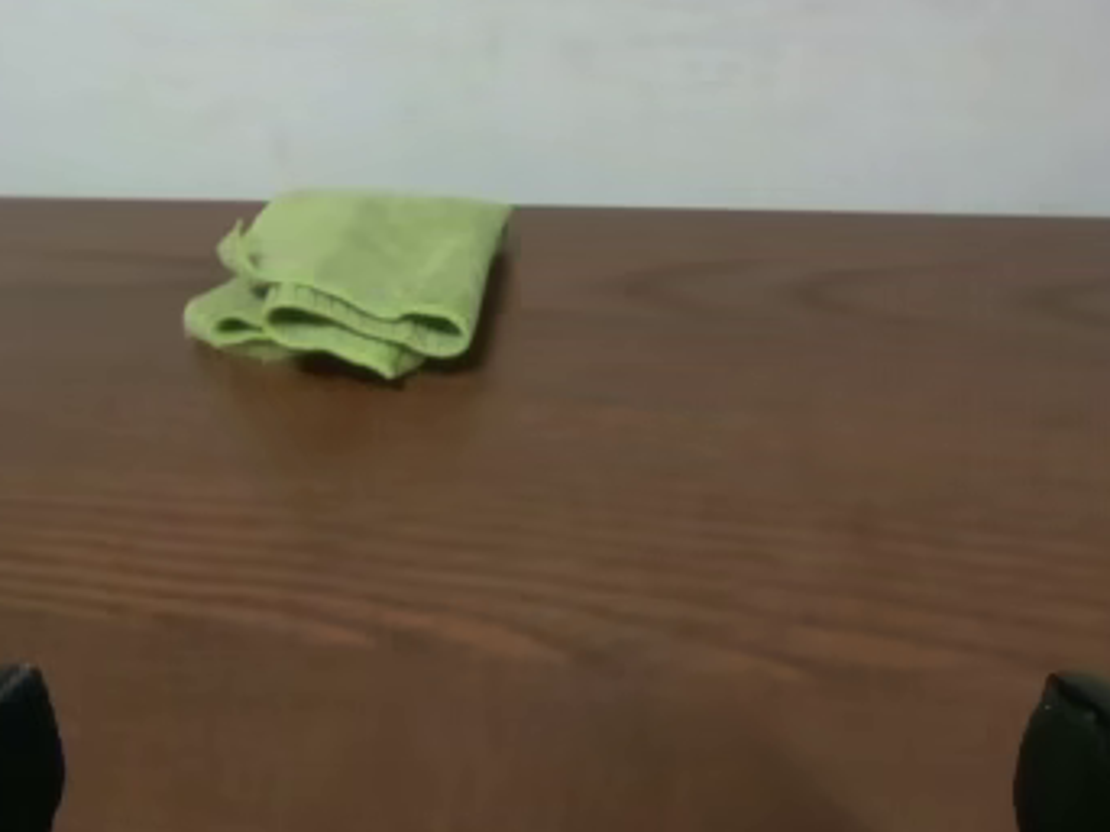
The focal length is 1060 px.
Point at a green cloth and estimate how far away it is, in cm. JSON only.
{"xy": [360, 267], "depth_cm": 48.2}
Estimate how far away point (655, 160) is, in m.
0.638
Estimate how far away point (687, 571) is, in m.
0.357
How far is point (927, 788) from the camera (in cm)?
28.0
